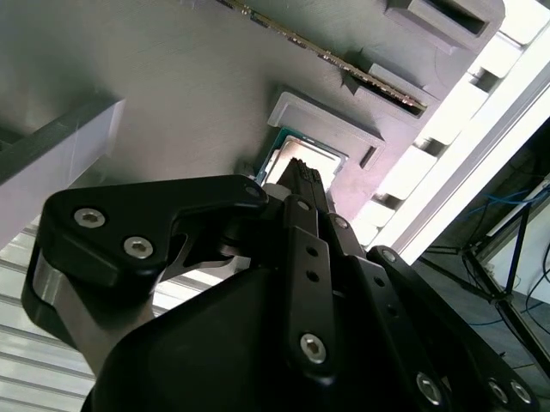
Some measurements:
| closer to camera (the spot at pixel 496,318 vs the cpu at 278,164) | The cpu at 278,164. |
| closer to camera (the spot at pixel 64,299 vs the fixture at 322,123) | The spot at pixel 64,299. |
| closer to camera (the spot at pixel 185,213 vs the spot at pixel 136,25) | The spot at pixel 185,213. |
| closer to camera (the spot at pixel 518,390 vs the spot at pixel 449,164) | The spot at pixel 518,390. |
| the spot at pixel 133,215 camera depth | 3.2 inches. |
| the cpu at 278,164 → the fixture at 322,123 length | 1.2 inches. |
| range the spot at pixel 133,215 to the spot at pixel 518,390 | 4.0 inches. |
